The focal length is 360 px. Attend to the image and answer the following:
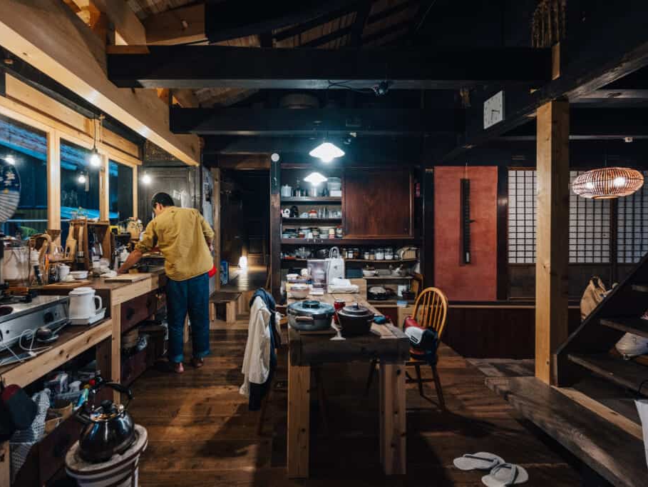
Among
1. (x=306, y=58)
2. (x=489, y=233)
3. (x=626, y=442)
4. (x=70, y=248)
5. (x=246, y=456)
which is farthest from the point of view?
(x=489, y=233)

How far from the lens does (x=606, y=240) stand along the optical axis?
5.77 m

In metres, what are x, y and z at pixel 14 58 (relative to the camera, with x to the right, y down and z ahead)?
(-2.59, -1.55, 3.12)

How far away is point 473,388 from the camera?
3.52m

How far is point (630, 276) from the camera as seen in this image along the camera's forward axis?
2.12 metres

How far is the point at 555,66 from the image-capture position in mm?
2740

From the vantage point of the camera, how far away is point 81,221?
3580 mm

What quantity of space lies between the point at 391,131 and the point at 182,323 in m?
3.41

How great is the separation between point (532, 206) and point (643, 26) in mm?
4279

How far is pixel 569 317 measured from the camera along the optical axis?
5605 millimetres

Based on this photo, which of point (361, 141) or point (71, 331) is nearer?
point (71, 331)

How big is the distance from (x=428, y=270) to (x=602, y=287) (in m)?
2.35

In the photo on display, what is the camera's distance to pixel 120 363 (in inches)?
127

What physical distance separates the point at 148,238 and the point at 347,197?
3093mm

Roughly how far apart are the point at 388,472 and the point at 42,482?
1.92m

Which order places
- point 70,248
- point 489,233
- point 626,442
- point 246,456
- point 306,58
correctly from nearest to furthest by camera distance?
point 626,442 < point 246,456 < point 306,58 < point 70,248 < point 489,233

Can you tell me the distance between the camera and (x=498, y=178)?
5.74 metres

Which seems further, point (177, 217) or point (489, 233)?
point (489, 233)

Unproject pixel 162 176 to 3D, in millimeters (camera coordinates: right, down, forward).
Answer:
(-2529, -1058, 5733)

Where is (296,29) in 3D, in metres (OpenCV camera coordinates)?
(-0.35, -2.86, 4.80)

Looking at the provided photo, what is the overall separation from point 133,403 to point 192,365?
85 centimetres

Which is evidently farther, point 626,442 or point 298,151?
point 298,151

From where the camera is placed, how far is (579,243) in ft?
18.9
